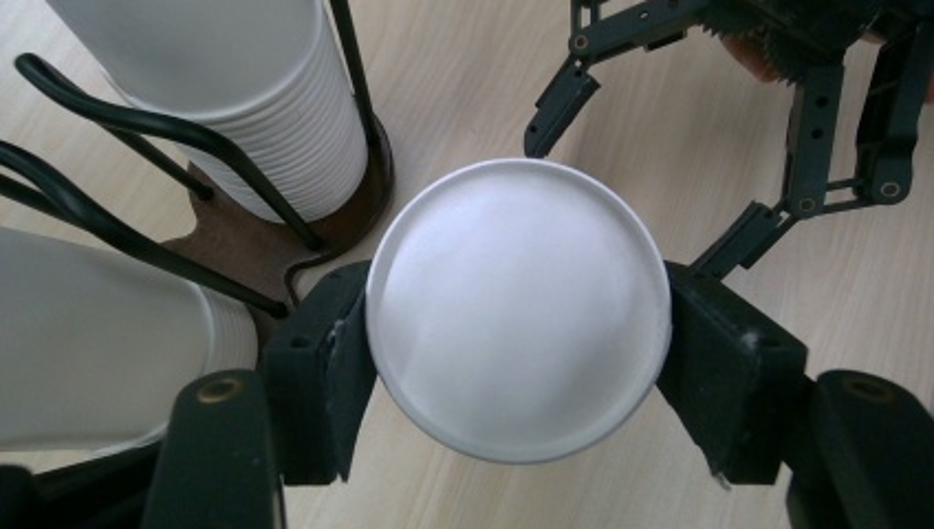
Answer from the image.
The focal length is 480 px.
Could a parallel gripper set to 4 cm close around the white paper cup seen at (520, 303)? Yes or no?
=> No.
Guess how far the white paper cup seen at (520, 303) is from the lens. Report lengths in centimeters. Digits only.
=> 8.8
